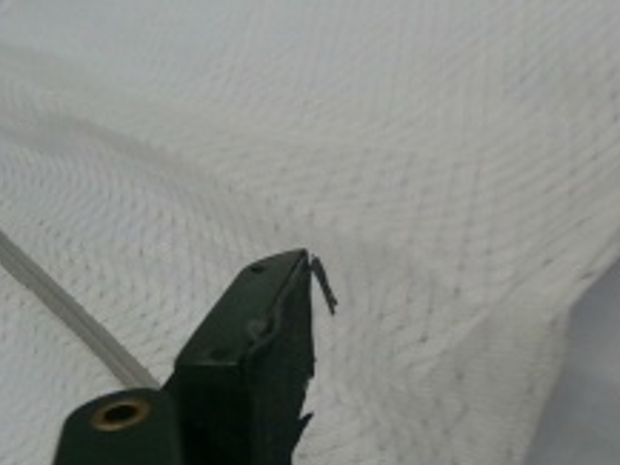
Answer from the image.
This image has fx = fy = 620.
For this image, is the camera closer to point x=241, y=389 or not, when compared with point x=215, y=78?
Yep

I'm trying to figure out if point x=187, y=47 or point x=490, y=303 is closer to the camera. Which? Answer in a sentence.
Of point x=187, y=47 and point x=490, y=303, the one in front from the camera's view is point x=490, y=303.

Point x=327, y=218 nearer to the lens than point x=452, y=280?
Nope

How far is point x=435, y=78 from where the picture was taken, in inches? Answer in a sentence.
The estimated depth of point x=435, y=78 from the camera is 8.6 in.

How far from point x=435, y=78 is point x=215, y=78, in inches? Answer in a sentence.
The segment joining point x=215, y=78 and point x=435, y=78 has a length of 4.0 in.

